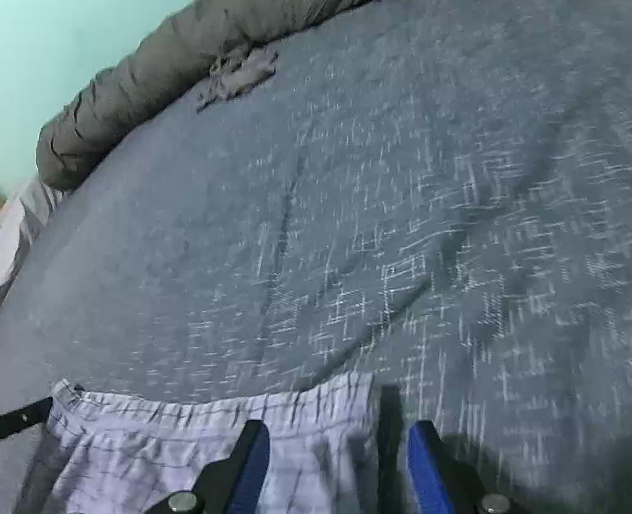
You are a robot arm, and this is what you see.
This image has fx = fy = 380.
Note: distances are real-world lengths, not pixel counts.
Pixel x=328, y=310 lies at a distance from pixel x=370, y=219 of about 6 cm.
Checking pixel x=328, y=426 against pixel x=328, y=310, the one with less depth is pixel x=328, y=426.
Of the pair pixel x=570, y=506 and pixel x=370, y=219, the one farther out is pixel x=370, y=219.
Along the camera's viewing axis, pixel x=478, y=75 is 27 cm out.
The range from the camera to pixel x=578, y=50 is 23 cm.
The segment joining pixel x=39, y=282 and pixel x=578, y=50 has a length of 93 cm.
